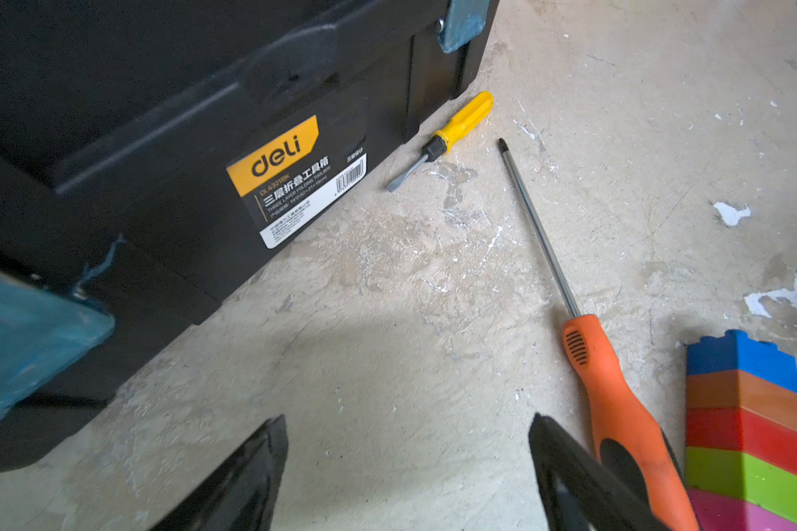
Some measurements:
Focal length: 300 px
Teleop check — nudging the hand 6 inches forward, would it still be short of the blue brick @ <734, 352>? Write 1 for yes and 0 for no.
0
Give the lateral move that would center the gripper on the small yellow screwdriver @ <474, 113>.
Roughly 2.0 inches to the right for the small yellow screwdriver @ <474, 113>.
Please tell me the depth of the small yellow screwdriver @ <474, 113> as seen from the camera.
Roughly 9.8 inches from the viewpoint.
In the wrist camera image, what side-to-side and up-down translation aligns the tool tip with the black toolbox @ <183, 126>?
Adjust 2.9 inches to the left and 3.2 inches up.
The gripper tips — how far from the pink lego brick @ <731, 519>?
Distance is 6.4 inches.
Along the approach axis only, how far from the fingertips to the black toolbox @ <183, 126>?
Still 1.7 inches.
